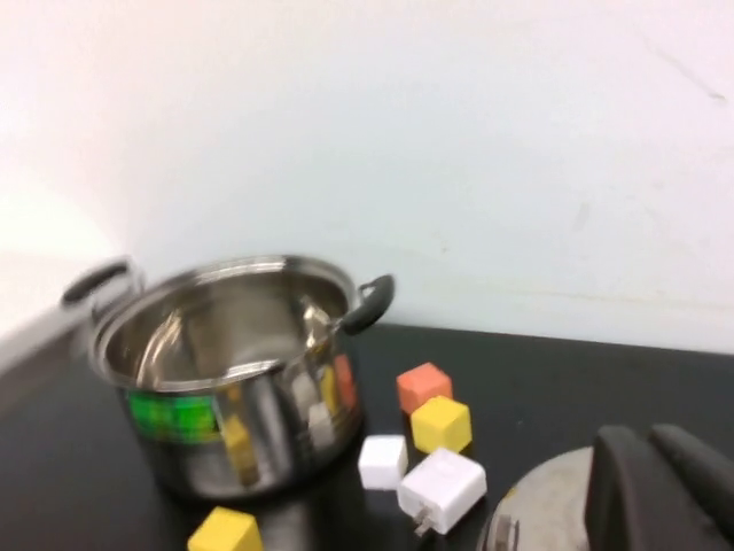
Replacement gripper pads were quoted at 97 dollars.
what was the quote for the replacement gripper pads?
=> The quote was 97 dollars.
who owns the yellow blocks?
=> I can't tell who owns them from a photo.
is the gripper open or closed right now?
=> It looks closed or nearly closed, with the two dark fingers right next to each other.
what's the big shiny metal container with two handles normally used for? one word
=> Cooking
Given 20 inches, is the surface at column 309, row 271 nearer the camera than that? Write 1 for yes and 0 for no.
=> 0
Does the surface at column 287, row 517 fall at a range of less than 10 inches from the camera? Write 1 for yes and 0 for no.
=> 0
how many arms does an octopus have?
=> An octopus has eight arms.
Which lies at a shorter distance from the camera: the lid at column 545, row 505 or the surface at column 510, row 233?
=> lid at column 545, row 505
